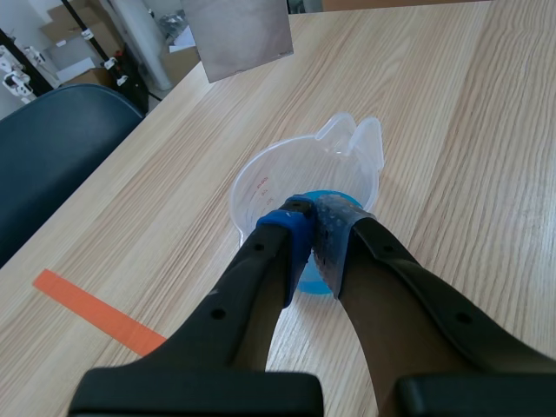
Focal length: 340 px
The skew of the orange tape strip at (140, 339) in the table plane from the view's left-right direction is 28 degrees.
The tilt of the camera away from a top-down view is 42 degrees.
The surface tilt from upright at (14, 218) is 19 degrees.
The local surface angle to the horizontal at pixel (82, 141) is 61 degrees.
